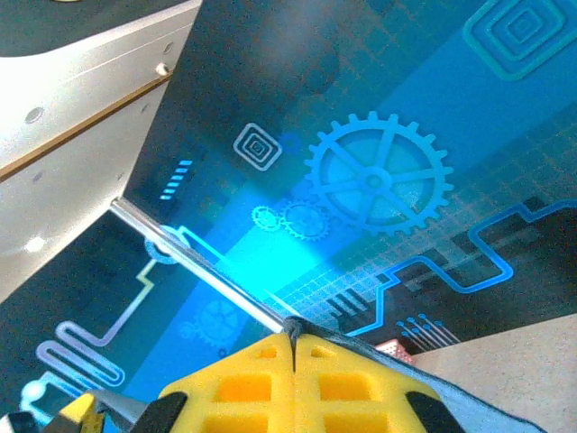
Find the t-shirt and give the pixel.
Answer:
[451,392]

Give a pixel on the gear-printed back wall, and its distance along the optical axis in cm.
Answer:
(374,180), 69.7 cm

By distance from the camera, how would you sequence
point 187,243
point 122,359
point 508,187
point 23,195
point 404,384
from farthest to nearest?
point 23,195
point 187,243
point 122,359
point 508,187
point 404,384

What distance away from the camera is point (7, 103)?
2.018 metres

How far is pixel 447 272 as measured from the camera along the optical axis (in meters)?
0.777

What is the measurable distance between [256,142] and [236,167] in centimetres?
9.0

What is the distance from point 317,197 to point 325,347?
70.2cm

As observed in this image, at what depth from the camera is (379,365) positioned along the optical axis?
0.238 feet

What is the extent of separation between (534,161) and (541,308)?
35.8 cm

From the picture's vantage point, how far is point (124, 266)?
96.1 cm

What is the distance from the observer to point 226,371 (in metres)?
0.071

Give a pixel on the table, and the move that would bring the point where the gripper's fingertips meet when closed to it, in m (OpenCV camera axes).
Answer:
(522, 352), offset (0.498, 0.249, 0.657)

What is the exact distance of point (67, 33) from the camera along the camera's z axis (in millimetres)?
2174

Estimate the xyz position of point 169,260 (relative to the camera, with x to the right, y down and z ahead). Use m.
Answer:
(-0.357, 0.118, 1.041)

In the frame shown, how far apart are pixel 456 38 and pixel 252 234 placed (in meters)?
0.624

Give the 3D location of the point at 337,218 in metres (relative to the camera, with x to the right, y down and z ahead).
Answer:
(0.107, -0.003, 0.795)

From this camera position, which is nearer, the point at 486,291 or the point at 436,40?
the point at 436,40

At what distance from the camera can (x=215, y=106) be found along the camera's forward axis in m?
0.711

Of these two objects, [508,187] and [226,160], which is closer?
[508,187]

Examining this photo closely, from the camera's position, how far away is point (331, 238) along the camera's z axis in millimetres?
842
